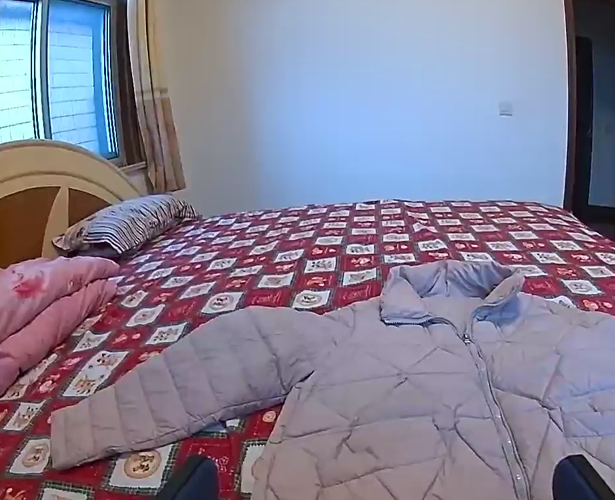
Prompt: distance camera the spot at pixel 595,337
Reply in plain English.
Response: The camera is separated from the spot at pixel 595,337 by 17.1 in.

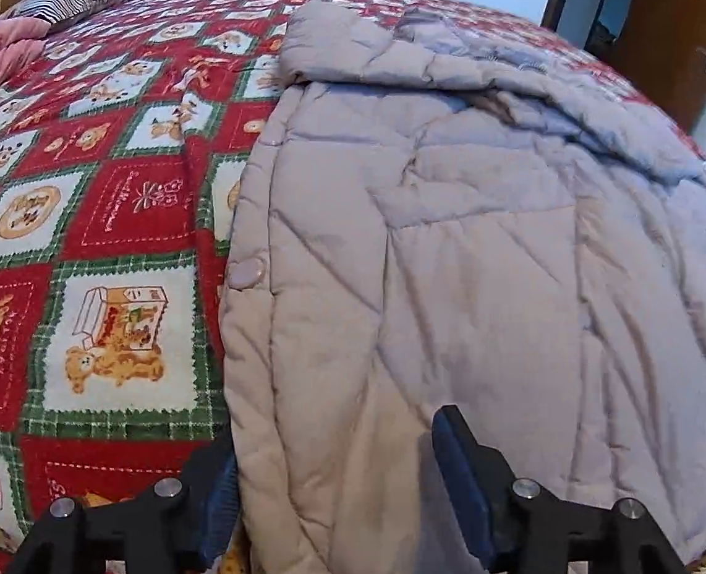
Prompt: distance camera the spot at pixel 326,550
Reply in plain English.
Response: The camera is separated from the spot at pixel 326,550 by 3.6 in.

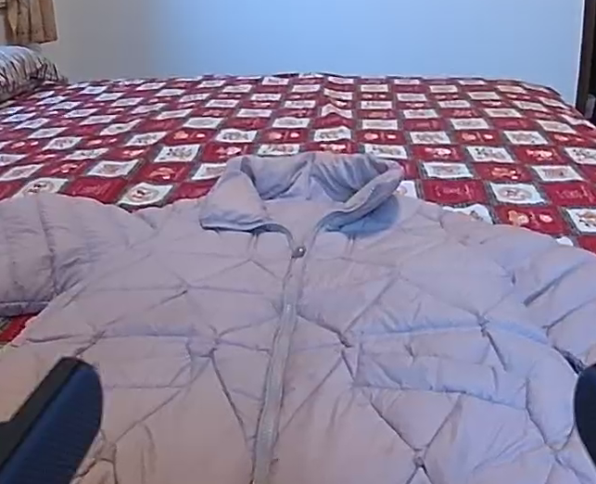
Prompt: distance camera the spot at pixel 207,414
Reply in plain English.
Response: The camera is separated from the spot at pixel 207,414 by 15.6 in.

